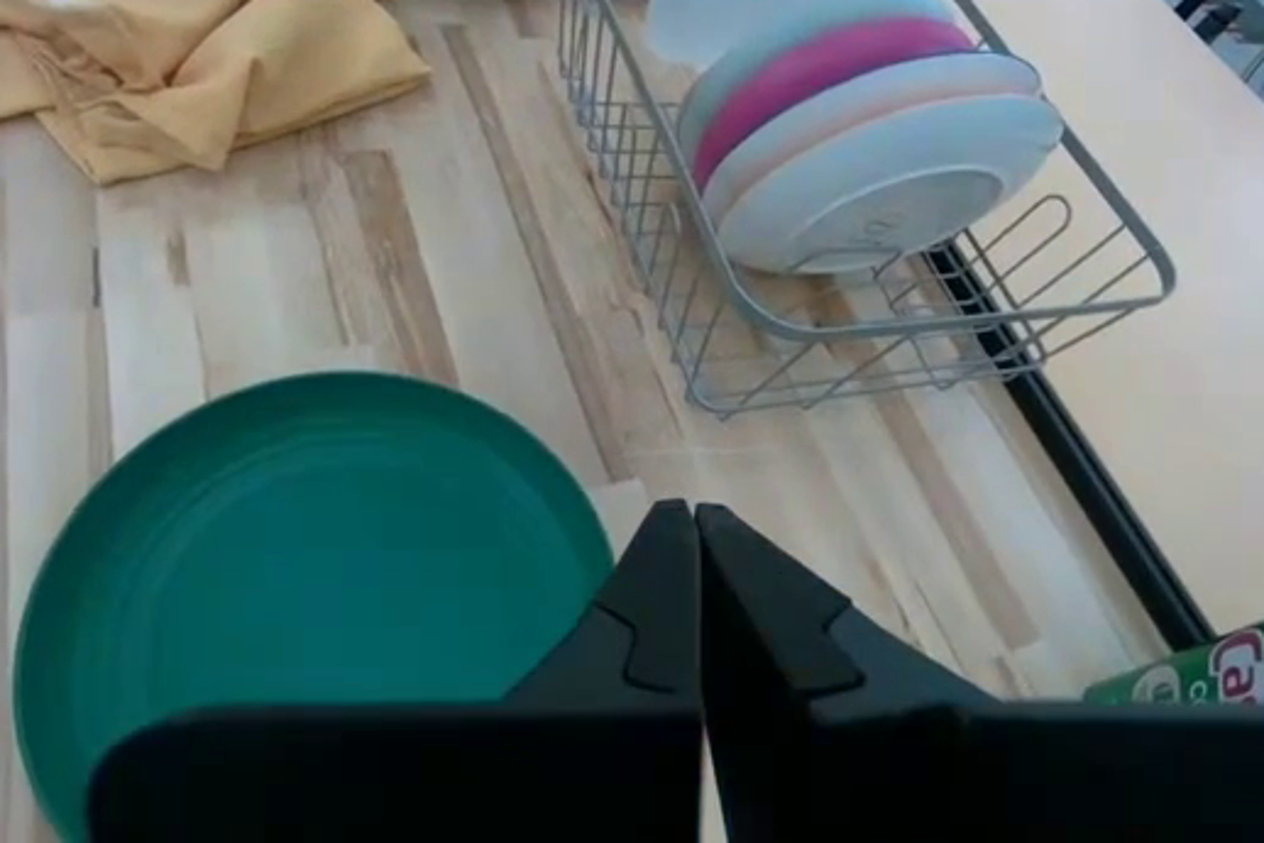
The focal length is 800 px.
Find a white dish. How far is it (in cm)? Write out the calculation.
Pixel: (971, 74)
Edge pixels: (710, 177), (1016, 59)
Span in pixels = sqrt((1016 - 710)^2 + (177 - 59)^2) = 328 px
Physical span ≈ 17.9 cm
Distance = focal length * physical span / span in pixels = 800 * 17.9 / 328 = 43.7 cm
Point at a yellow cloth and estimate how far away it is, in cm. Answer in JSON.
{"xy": [172, 62], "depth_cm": 49.1}
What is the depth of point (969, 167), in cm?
45.6
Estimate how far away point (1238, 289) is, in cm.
80.7
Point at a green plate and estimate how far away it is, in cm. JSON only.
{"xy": [336, 548], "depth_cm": 39.3}
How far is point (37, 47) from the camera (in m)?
0.498
